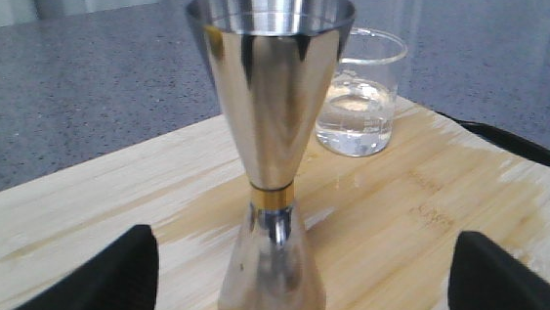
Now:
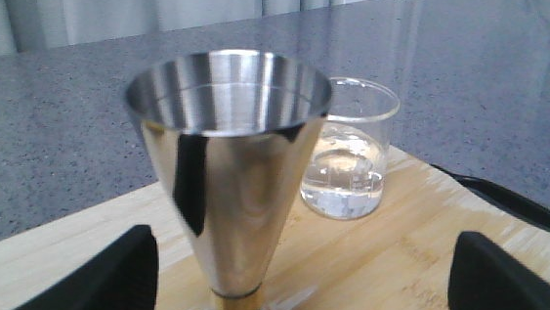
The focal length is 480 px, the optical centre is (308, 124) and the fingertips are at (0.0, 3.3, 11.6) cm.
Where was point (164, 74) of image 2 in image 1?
out of view
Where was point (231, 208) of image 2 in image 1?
[271, 101]
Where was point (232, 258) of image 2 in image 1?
[271, 151]
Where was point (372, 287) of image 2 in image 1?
[384, 208]
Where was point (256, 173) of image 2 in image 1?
[291, 71]
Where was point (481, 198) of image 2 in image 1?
[482, 138]
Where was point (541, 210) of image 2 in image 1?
[538, 149]
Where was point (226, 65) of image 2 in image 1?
out of view
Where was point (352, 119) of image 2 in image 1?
[363, 62]
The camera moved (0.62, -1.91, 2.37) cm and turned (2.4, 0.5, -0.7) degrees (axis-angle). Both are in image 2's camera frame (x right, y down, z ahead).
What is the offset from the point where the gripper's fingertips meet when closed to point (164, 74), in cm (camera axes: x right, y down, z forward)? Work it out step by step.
Same point in image 1: out of view, so can't triangulate
Estimated depth: about 11.7 cm
Right of the camera = (x - centre x) * depth / focal length = (164 - 308) * 11.7 / 480 = -3.5 cm
Down from the camera = (y - centre y) * depth / focal length = (74 - 124) * 11.7 / 480 = -1.2 cm
Offset = (right, down, depth) - fingertips = (-3.5, -1.2, 11.7) - (0.0, 3.3, 11.6) = (-3.5, -4.5, 0.1) cm
Between the fingers? no
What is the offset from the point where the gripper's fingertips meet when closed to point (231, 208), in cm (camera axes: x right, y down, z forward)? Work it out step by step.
Same point in image 1: (271, 101)
Lens distortion: small
Without the rotation = (271, 101) rotated by (-2.4, -0.5, 0.7) degrees = (267, 121)
Parallax in y = 121 - 208 = -87 px
Pixels from centre = 121 - 124 = -3 px
Depth = (focal length * move down - pixels from centre * move ahead) / parallax = (480 * (-1.91) - (-3) * 2.37) / (-87) = (-916.8 - (-7.11)) / (-87) = -909.69 / (-87) = 10.5 cm
Right of the camera = (x - centre x) * depth / focal length = (231 - 308) * 10.5 / 480 = -1.7 cm
Down from the camera = (y - centre y) * depth / focal length = (208 - 124) * 10.5 / 480 = 1.8 cm
Offset = (right, down, depth) - fingertips = (-1.7, 1.8, 10.5) - (0.0, 3.3, 11.6) = (-1.7, -1.5, -1.1) cm
Between the fingers? maybe
